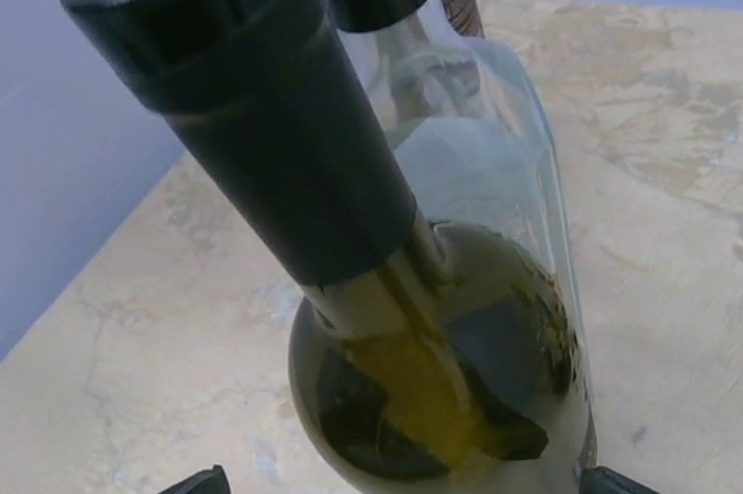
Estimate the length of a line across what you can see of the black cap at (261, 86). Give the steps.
True size ~ 2.6 cm
Edges: (188, 150), (331, 27)
Size in pixels = sqrt((331 - 188)**2 + (150 - 27)**2) = 189 px
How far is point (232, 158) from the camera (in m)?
0.086
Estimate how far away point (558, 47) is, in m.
0.484
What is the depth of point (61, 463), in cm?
43.0
